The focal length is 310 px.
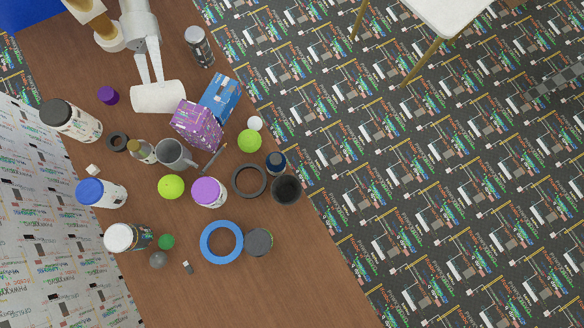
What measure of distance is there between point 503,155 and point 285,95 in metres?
1.16

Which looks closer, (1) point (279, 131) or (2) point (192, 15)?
(2) point (192, 15)

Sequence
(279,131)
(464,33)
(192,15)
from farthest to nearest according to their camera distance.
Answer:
(464,33), (279,131), (192,15)

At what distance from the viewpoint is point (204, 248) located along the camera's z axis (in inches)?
31.20

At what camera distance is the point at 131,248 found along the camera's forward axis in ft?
2.38

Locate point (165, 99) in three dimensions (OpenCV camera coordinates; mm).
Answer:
(-295, -149, 721)

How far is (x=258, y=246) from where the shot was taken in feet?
2.31

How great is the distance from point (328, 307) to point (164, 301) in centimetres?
41.6

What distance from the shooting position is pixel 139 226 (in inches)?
30.10

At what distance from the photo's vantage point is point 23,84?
1577 mm

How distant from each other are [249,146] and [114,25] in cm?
53.1

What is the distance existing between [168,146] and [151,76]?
0.24m

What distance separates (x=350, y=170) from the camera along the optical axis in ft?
5.05

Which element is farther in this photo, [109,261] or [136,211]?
[109,261]

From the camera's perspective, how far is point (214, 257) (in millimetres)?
789

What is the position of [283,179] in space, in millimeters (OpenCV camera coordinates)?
(-23, 40, 811)

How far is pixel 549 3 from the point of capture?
70.52 inches
